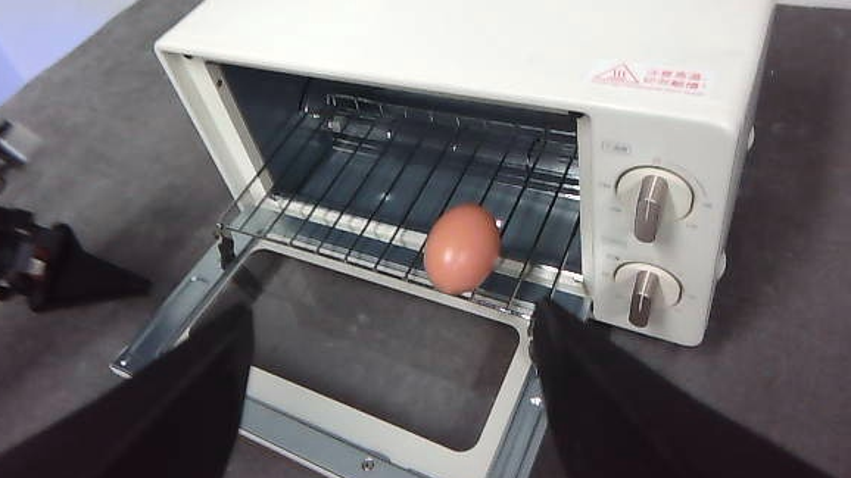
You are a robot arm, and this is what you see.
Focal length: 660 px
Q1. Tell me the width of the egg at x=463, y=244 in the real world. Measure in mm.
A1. 44 mm

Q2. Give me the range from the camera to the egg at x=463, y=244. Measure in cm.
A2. 39.9 cm

